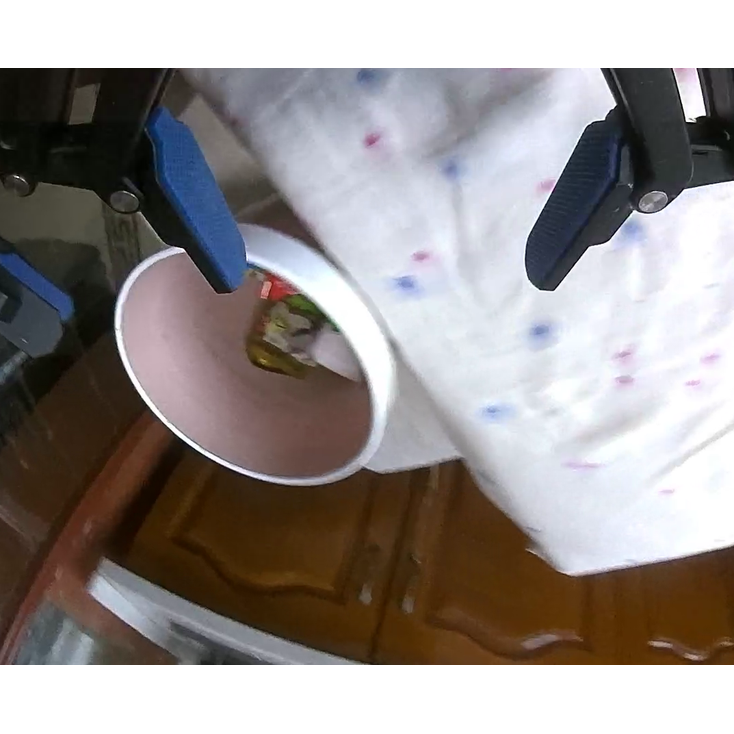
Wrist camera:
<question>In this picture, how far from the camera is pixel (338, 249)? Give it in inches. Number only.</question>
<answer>8.3</answer>
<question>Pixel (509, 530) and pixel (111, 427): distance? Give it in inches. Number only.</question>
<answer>29.5</answer>
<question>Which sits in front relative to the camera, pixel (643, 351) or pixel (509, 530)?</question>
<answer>pixel (643, 351)</answer>
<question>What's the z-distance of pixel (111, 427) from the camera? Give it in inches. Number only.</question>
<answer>25.2</answer>
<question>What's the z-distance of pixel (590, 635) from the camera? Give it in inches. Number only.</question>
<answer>21.9</answer>
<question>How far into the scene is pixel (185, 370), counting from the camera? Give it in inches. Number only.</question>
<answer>13.4</answer>
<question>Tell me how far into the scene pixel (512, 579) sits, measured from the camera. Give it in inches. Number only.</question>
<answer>25.3</answer>
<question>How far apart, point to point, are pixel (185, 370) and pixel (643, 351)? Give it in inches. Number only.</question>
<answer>13.3</answer>
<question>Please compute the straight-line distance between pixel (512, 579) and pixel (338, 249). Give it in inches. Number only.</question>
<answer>26.2</answer>
